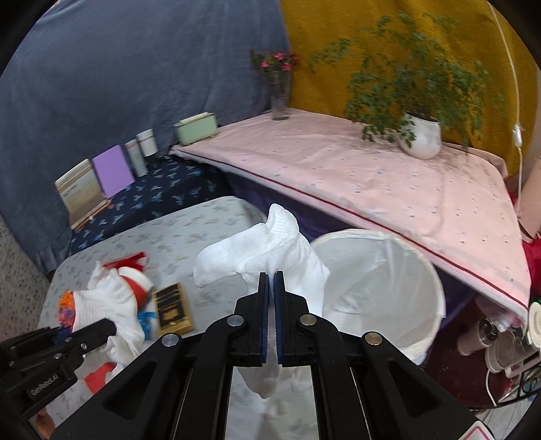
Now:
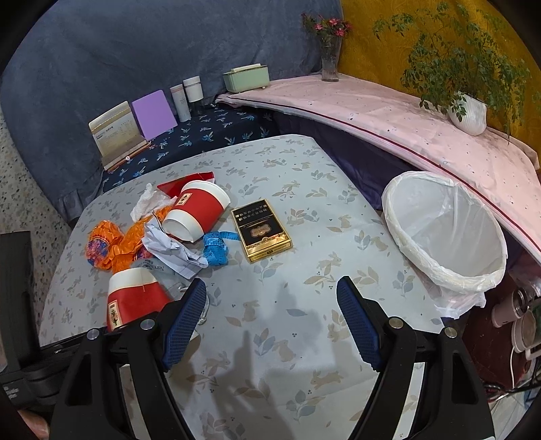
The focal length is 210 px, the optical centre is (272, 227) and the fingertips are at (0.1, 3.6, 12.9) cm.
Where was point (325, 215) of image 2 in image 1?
[226, 298]
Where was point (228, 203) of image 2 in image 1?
[151, 286]
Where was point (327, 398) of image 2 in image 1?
out of view
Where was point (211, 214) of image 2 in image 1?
[139, 296]
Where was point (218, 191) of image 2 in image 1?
[141, 277]
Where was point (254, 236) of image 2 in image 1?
[165, 319]
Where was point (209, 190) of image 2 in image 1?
[134, 277]
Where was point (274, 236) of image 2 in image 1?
[180, 320]
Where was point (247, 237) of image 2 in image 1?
[161, 320]
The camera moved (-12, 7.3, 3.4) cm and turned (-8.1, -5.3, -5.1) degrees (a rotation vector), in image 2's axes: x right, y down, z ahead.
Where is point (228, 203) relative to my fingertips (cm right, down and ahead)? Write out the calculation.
Match in image 1: (151, 286)
Lens distortion: too large to triangulate
Depth ~ 30.0 cm
Right of the camera = (x - centre x) * depth / focal length = (228 - 272) * 30.0 / 210 = -6.3 cm
Down from the camera = (y - centre y) * depth / focal length = (203 - 227) * 30.0 / 210 = -3.4 cm
Offset = (right, down, depth) - fingertips = (-6.3, -3.4, 30.0) - (0.1, 3.6, 12.9) = (-6.4, -7.0, 17.1) cm
Between the fingers? no
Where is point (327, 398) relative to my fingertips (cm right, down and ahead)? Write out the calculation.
Match in image 1: out of view, so can't triangulate
Depth ~ 13.5 cm
Right of the camera ~ 4.9 cm
Down from the camera ~ 15.2 cm
Offset = (right, down, depth) - fingertips = (4.9, 15.2, 13.5) - (0.1, 3.6, 12.9) = (4.8, 11.6, 0.6) cm
Between the fingers? no
